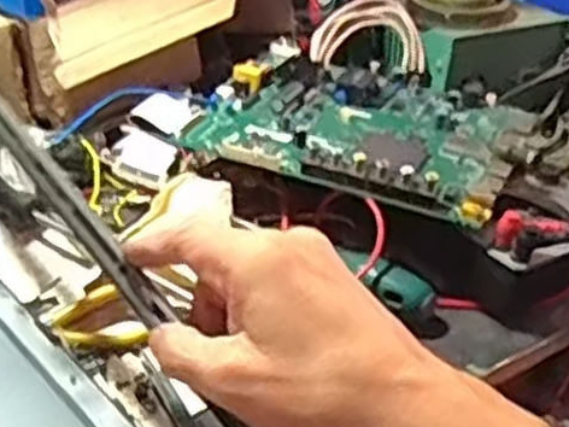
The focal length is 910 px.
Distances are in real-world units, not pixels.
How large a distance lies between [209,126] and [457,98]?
0.562 ft

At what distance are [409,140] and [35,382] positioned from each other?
0.952 ft

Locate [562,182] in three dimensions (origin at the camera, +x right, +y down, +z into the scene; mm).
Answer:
(168, -18, 596)

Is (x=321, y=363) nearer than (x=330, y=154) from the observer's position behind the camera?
Yes

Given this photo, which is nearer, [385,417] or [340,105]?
[385,417]

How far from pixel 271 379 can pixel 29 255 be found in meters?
0.272

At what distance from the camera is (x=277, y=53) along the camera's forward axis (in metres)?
0.700

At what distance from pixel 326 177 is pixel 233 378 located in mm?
213

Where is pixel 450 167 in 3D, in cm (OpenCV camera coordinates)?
(9.8, -2.8, 57.9)

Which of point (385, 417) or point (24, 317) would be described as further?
point (24, 317)

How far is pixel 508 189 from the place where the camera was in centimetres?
57.2

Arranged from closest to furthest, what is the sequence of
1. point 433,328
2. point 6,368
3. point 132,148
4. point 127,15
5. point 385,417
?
point 385,417 < point 6,368 < point 433,328 < point 132,148 < point 127,15

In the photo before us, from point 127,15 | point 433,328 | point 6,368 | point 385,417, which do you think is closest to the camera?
point 385,417

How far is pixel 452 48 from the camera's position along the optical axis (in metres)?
0.695

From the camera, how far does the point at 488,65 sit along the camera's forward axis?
726 mm

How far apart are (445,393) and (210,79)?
0.475 m

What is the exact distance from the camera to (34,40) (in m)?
0.655

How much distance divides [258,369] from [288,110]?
29.6 centimetres

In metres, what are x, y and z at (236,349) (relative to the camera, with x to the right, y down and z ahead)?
(-0.019, 0.054, 0.362)

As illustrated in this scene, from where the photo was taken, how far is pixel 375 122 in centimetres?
61.9

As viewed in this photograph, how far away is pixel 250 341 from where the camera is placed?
0.364 m

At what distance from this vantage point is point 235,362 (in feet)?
1.169

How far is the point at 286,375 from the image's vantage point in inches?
13.83
